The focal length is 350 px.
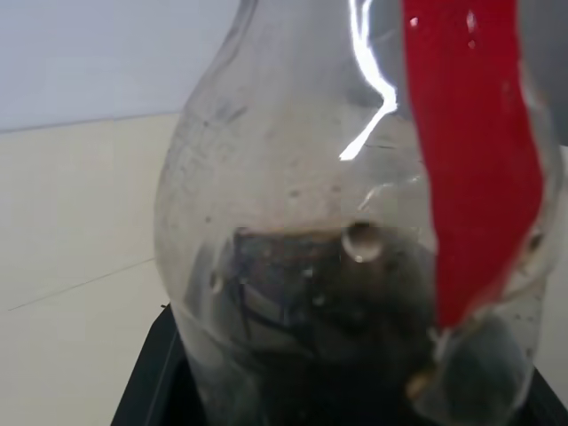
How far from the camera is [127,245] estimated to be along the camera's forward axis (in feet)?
0.83

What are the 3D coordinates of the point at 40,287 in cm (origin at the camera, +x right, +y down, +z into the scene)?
(-14.6, 4.4, 20.9)

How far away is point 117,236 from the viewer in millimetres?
262

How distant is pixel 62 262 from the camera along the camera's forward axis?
231 millimetres

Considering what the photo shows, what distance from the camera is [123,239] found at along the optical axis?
0.26 metres

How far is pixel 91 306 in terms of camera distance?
19.9 cm

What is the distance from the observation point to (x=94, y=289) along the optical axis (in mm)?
211

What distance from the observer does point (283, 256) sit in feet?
0.53

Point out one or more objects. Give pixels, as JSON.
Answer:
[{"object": "dark drink", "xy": [329, 328]}]

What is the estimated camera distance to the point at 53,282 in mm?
213
